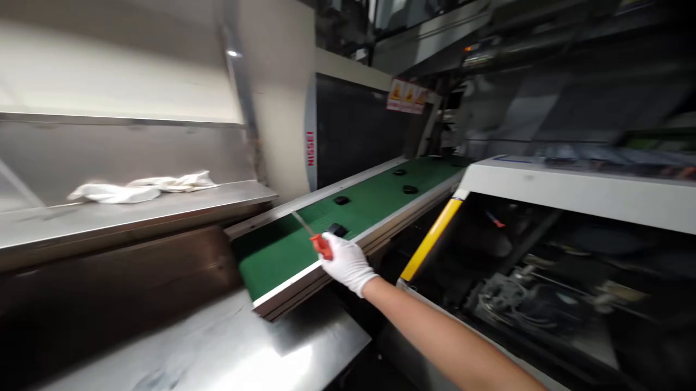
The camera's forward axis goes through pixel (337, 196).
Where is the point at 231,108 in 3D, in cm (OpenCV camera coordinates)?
(-30.2, -33.3, 49.1)

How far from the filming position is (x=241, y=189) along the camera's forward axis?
0.555m

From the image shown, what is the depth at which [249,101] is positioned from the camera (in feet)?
1.832

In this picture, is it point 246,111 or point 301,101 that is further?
point 301,101

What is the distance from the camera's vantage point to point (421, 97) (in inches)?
43.98

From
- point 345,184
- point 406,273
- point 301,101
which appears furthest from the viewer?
point 345,184

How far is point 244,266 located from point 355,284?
1.156ft

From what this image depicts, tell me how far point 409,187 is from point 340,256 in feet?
1.611

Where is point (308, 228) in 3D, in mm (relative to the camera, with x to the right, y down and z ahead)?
(-60, 86, 355)

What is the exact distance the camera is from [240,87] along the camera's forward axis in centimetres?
55.0

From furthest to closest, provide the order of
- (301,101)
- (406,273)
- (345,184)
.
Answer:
(345,184), (301,101), (406,273)

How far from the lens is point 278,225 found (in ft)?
2.336

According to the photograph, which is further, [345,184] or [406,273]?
[345,184]

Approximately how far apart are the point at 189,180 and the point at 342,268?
52.3cm

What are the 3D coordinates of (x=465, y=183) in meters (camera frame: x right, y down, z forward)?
(0.393, -0.055, 0.530)

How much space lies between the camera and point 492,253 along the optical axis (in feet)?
2.711

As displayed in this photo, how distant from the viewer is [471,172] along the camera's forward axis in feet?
1.671

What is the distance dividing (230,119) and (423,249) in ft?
2.576

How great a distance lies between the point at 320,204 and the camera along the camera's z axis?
69.7 centimetres

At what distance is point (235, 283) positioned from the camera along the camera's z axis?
0.632 m

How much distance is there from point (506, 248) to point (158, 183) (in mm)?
1372

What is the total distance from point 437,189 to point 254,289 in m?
0.702
